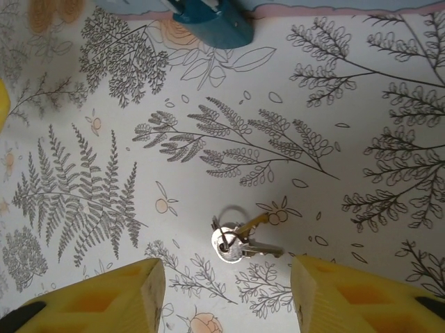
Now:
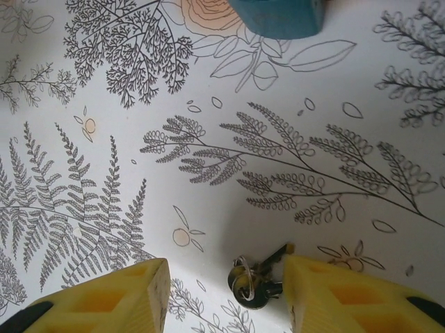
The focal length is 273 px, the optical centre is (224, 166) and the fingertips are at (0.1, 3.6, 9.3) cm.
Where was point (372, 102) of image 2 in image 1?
[288, 90]
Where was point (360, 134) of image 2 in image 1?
[281, 114]
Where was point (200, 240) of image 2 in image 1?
[175, 207]
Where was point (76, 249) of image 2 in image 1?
[85, 223]
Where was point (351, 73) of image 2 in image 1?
[273, 70]
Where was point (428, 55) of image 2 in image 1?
[322, 54]
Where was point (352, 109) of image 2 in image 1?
[275, 96]
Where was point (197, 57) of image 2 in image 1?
[171, 66]
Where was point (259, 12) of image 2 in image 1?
[199, 31]
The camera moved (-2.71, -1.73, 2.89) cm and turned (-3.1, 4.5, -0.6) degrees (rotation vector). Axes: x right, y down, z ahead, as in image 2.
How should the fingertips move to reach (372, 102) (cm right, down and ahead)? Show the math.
Same point in image 1: (288, 90)
Lens distortion: small
With the camera's turn undone = (288, 90) rotated by (3.1, -4.5, 0.6) degrees = (267, 76)
Disparity in x = 267 - 372 = -105 px
Pixels from centre = 267 - 224 = 43 px
Depth = (focal length * move right - pixels from centre * move ahead) / disparity = (273 * (-2.71) - 43 * 2.89) / (-105) = (-739.83 - 124.27) / (-105) = -864.1 / (-105) = 8.2 cm
Right of the camera = (x - centre x) * depth / focal length = (372 - 224) * 8.2 / 273 = 4.4 cm
Down from the camera = (y - centre y) * depth / focal length = (102 - 166) * 8.2 / 273 = -1.9 cm
Offset = (right, down, depth) - fingertips = (4.4, -1.9, 8.2) - (0.1, 3.6, 9.3) = (4.3, -5.5, -1.1) cm
Between the fingers? no
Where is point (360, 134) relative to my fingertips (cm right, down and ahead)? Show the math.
Same point in image 1: (281, 114)
Lens distortion: small
With the camera's turn undone = (281, 114) rotated by (3.1, -4.5, 0.6) degrees = (260, 100)
Disparity in x = 260 - 360 = -100 px
Pixels from centre = 260 - 224 = 36 px
Depth = (focal length * move right - pixels from centre * move ahead) / disparity = (273 * (-2.71) - 36 * 2.89) / (-100) = (-739.83 - 104.04) / (-100) = -843.87 / (-100) = 8.4 cm
Right of the camera = (x - centre x) * depth / focal length = (360 - 224) * 8.4 / 273 = 4.2 cm
Down from the camera = (y - centre y) * depth / focal length = (134 - 166) * 8.4 / 273 = -1.0 cm
Offset = (right, down, depth) - fingertips = (4.2, -1.0, 8.4) - (0.1, 3.6, 9.3) = (4.1, -4.6, -0.9) cm
Between the fingers? no
